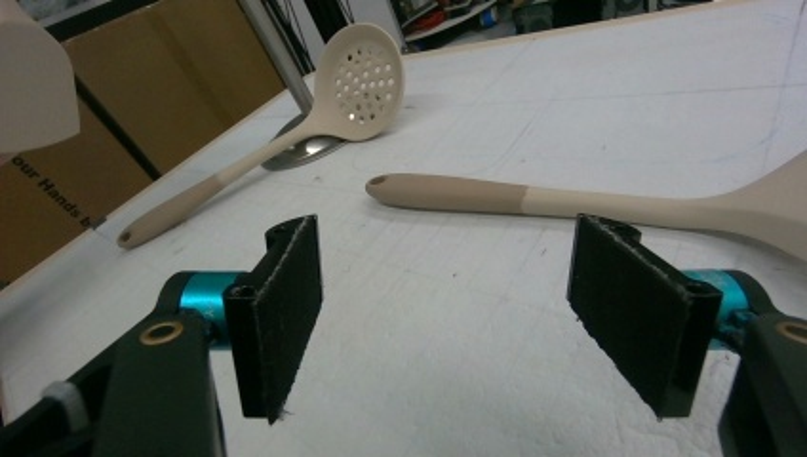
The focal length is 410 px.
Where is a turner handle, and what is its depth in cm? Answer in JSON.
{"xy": [172, 212], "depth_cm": 39.3}
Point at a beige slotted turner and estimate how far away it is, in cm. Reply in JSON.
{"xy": [360, 69], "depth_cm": 38.4}
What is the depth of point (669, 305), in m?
0.07
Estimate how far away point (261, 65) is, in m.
1.97
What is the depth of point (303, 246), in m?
0.10
